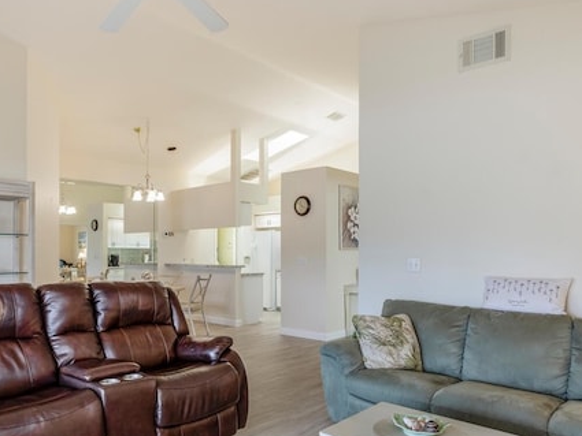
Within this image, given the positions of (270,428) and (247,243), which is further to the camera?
(247,243)

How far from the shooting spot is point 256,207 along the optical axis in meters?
9.91

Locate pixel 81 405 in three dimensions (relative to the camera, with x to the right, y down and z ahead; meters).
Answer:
(-1.07, 0.96, 2.18)

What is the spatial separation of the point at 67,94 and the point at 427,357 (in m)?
5.16

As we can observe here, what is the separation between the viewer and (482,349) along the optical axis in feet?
10.3

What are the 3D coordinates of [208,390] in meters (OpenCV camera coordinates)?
(-0.51, 1.06, 2.70)

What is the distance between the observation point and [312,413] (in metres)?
3.49

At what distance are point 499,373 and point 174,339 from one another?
2.20 meters

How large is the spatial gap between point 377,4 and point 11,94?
367 centimetres

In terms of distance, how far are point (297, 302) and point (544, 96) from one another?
4.12 m

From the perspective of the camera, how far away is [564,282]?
3.35m

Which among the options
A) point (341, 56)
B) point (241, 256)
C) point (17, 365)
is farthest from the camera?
point (241, 256)

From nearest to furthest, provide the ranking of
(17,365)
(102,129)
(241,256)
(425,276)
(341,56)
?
(17,365) < (425,276) < (341,56) < (102,129) < (241,256)

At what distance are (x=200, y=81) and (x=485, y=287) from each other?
13.7 feet

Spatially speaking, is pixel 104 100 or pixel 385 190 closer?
pixel 385 190

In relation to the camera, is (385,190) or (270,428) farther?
(385,190)

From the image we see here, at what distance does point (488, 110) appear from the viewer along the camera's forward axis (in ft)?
12.4

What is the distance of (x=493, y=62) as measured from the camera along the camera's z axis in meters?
3.77

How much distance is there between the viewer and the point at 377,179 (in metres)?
4.30

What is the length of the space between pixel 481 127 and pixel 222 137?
16.2 feet

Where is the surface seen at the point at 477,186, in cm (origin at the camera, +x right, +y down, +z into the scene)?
(147, -24, 379)

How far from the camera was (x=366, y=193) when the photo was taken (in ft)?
14.3

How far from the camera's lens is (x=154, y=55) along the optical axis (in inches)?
202
